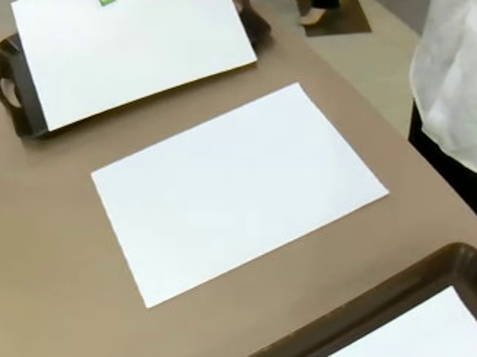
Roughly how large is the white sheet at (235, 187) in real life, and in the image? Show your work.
True span ≈ 29.1 cm
Edges: (120, 240), (343, 139)
Apparent span = √((343 - 120)² + (240 - 139)²) = 245 px
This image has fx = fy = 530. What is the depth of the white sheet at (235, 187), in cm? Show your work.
Depth = focal length · true span / apparent span = 530 · 29.1 / 245 = 63.0 cm
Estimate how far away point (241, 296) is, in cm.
53.3
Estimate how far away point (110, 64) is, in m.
0.677
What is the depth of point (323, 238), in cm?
55.2
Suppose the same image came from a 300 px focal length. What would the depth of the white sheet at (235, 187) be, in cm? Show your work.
Depth = focal length · true span / apparent span = 300 · 29.1 / 245 = 35.6 cm
